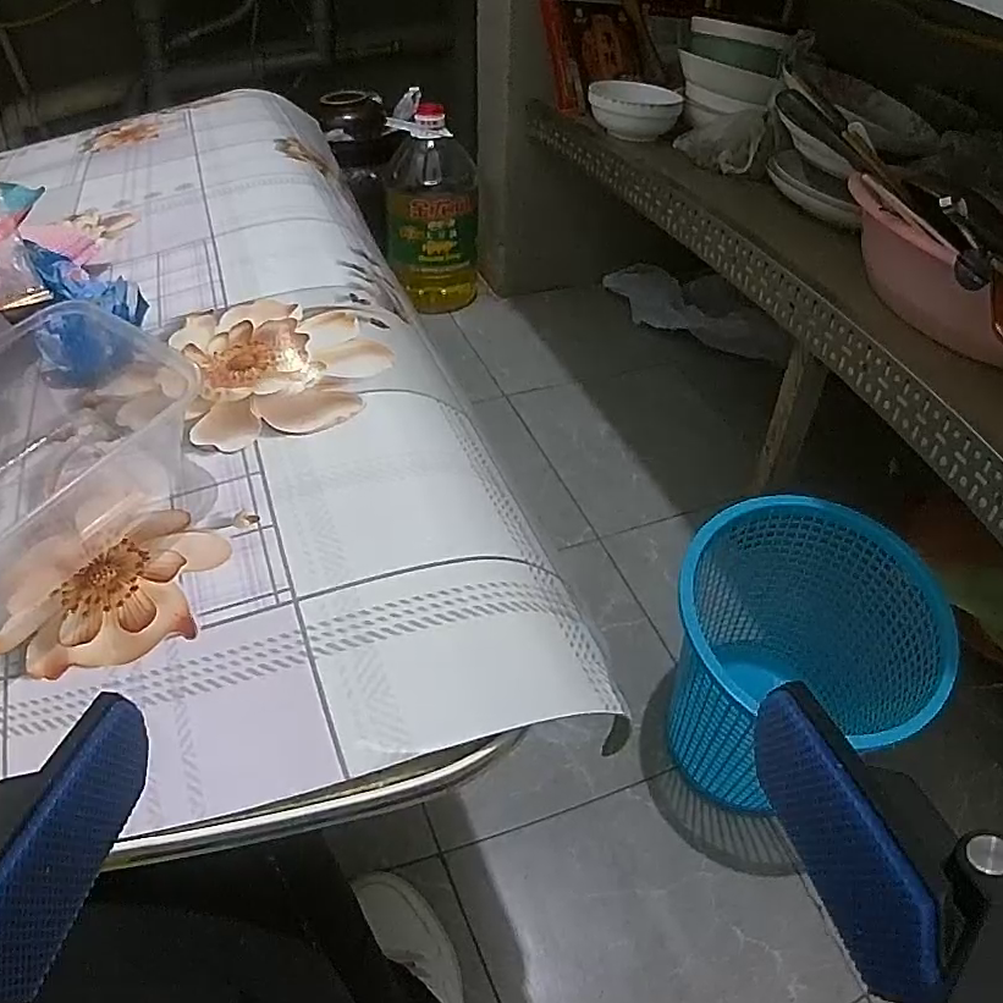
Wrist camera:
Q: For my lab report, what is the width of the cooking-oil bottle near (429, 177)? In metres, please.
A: 0.145 metres
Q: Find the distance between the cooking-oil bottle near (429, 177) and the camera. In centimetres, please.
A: 109.6 centimetres
